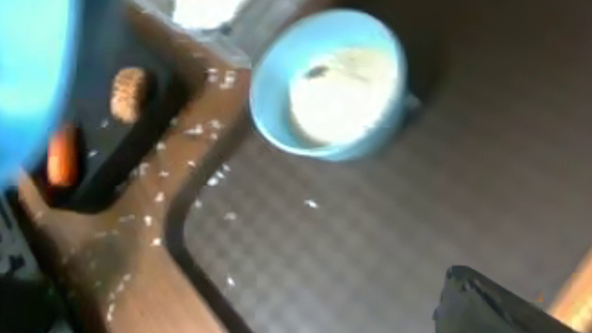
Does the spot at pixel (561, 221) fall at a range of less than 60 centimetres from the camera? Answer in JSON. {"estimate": true}
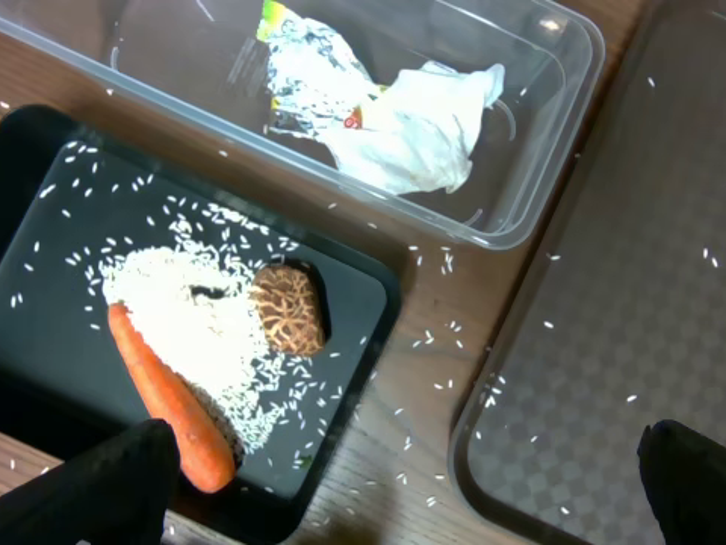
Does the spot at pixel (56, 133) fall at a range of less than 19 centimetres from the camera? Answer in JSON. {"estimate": false}
